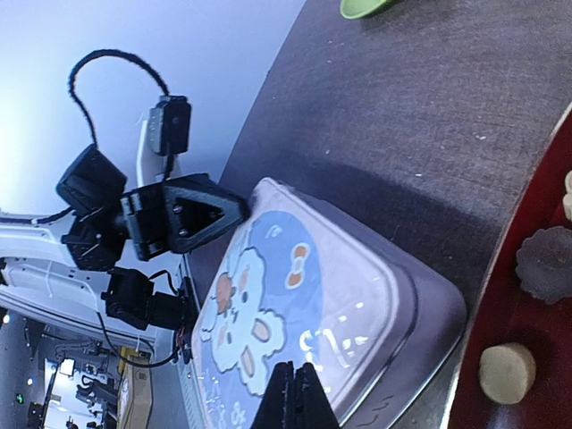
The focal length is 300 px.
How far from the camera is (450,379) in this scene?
118 millimetres

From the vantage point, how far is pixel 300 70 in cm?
43.0

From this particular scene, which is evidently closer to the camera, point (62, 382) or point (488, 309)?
point (488, 309)

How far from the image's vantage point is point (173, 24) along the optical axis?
53.8 centimetres

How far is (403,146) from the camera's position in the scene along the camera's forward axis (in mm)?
200

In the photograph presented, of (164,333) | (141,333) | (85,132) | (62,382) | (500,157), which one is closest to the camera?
(500,157)

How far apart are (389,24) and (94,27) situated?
596 millimetres

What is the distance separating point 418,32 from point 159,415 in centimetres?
75.8

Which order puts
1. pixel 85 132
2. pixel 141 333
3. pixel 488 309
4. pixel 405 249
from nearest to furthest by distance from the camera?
pixel 488 309
pixel 405 249
pixel 85 132
pixel 141 333

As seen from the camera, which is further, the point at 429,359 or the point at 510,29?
the point at 510,29

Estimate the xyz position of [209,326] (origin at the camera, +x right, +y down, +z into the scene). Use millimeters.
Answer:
(-65, 92, 227)

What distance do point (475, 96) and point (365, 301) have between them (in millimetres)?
144

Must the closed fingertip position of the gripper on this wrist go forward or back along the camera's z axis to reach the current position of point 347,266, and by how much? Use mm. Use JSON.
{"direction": "forward", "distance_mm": 32}

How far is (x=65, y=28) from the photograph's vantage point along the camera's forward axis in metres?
0.440

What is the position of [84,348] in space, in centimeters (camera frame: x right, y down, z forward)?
(-92.1, 60.5, 104.4)

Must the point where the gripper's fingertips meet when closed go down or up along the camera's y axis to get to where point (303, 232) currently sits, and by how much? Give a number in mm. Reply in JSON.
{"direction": "up", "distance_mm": 44}

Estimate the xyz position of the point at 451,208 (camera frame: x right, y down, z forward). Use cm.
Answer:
(9.0, -0.2, 15.3)

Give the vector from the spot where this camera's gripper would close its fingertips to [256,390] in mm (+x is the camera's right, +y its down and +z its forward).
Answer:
(-19, 40, 49)

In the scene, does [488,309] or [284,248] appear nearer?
[488,309]

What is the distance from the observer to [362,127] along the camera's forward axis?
250 mm

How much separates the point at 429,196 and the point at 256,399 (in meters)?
0.151

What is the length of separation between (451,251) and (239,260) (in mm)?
144

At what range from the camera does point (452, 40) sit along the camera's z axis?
18.1 centimetres

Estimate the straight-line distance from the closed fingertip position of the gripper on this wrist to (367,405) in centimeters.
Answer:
4.9

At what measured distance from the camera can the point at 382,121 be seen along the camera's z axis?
0.229 metres

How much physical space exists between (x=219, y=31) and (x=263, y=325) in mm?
644

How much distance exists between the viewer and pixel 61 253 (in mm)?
305
